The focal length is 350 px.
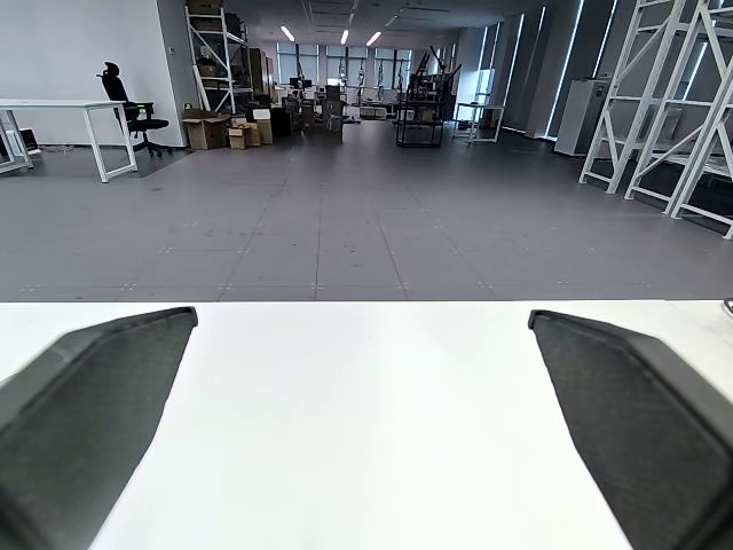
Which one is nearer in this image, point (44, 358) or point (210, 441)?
point (44, 358)

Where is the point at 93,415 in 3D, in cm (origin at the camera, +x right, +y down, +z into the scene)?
(-4.9, 2.2, 6.3)

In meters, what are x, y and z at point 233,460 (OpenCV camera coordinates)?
(-0.095, 0.118, 0.248)

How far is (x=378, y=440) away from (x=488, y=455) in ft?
0.27

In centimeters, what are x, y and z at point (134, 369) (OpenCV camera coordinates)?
(-5.0, 1.6, 7.5)

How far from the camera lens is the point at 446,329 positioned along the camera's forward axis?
1.289ft

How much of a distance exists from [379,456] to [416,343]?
0.452ft

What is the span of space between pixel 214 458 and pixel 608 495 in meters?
0.25

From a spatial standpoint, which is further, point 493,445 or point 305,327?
point 305,327

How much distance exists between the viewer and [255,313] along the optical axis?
1.313 feet

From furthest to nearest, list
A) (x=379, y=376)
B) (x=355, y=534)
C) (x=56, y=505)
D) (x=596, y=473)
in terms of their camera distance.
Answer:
(x=379, y=376), (x=355, y=534), (x=596, y=473), (x=56, y=505)

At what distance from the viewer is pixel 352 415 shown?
0.29 metres

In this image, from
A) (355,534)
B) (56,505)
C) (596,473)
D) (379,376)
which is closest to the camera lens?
(56,505)

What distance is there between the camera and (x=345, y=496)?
231 mm

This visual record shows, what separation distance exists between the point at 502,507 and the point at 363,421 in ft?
0.37

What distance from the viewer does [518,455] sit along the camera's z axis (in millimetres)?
262

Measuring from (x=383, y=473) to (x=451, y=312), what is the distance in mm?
227

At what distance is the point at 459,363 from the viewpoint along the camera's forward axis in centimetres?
34.5

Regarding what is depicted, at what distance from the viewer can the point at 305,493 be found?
23.1cm

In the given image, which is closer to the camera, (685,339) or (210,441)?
(210,441)

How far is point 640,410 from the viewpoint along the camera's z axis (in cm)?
6.2

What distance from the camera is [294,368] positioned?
1.074ft

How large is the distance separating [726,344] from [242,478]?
532mm
